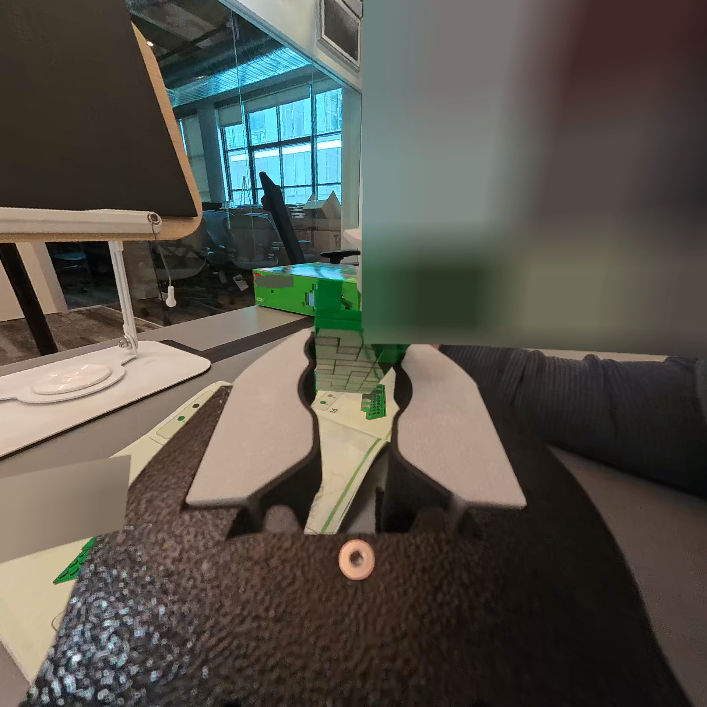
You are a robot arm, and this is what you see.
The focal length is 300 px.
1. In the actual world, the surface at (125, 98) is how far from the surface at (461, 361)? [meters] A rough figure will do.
~0.43 metres
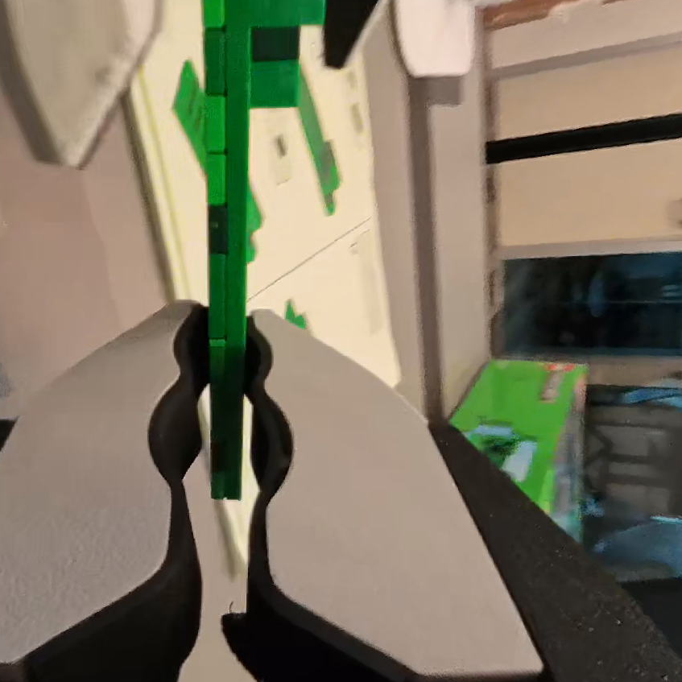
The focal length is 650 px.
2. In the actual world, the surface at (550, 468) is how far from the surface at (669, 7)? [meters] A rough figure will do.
~3.55 metres
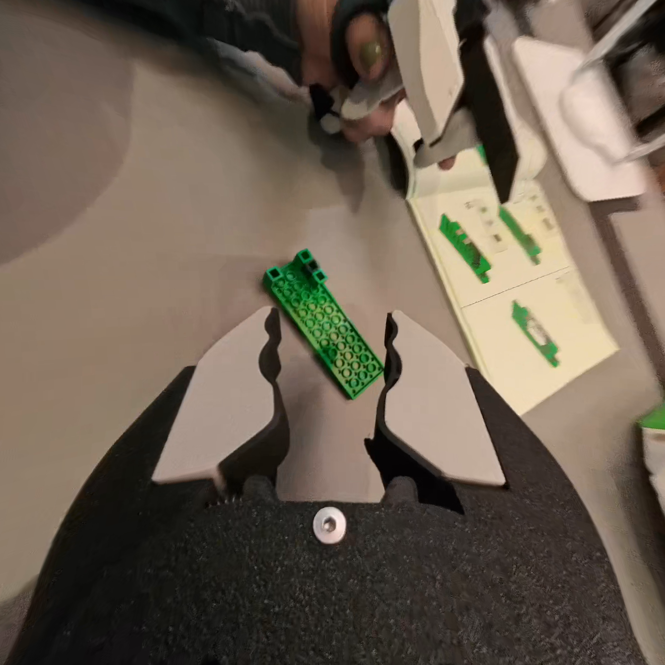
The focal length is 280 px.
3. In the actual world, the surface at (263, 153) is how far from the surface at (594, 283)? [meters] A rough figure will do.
~0.36 metres
